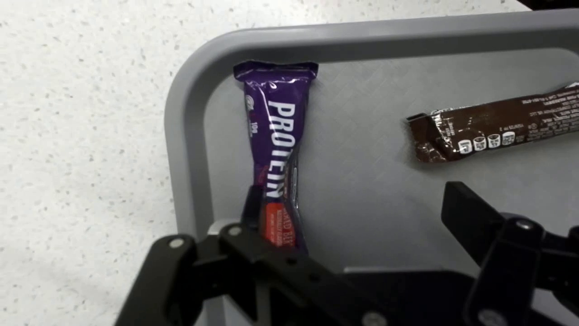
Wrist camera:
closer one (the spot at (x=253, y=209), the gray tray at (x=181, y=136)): The spot at (x=253, y=209).
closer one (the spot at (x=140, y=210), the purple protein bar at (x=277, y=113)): The purple protein bar at (x=277, y=113).
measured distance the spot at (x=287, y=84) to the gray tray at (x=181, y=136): 0.071 m.
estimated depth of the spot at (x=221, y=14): 0.207 m.
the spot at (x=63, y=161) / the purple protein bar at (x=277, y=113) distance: 0.147 m.
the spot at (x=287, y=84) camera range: 0.194 m.
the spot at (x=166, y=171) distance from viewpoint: 0.221 m.
